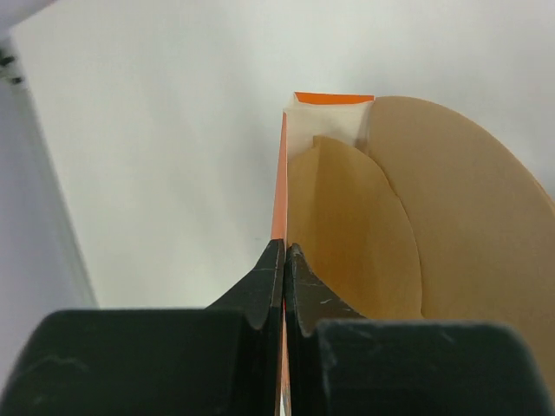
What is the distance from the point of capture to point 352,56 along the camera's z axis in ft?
1.06

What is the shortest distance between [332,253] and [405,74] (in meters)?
0.23

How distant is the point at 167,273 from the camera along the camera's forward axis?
0.38 meters

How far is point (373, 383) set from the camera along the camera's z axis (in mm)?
29

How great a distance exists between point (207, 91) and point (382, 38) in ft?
0.60

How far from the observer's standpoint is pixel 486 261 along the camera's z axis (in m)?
0.14

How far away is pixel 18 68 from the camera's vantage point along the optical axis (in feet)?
1.42

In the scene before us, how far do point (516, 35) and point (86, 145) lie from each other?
17.95 inches

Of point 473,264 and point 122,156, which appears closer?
point 473,264

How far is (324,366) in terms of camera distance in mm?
31

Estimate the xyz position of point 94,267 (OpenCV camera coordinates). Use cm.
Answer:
(-22.5, 7.1, 40.3)

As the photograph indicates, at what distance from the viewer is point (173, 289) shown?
0.38m

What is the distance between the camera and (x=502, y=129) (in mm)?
297

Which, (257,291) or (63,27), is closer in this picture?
(257,291)

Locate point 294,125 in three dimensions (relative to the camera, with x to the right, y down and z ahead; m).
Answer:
(0.007, -0.045, 0.182)

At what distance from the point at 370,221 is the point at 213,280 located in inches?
9.44

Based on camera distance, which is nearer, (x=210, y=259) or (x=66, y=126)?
(x=210, y=259)
